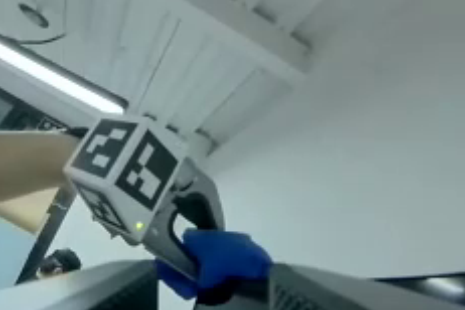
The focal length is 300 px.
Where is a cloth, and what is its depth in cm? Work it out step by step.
Pixel: (226, 258)
Opposite edges: (183, 234), (234, 289)
Apparent span = √((234 - 183)² + (289 - 234)²) = 75 px
Physical span ≈ 8.2 cm
Distance from the camera = focal length · physical span / apparent span = 300 · 8.2 / 75 = 32.8 cm
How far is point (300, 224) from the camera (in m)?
1.021
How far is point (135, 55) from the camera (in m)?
1.992
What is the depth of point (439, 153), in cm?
64.2
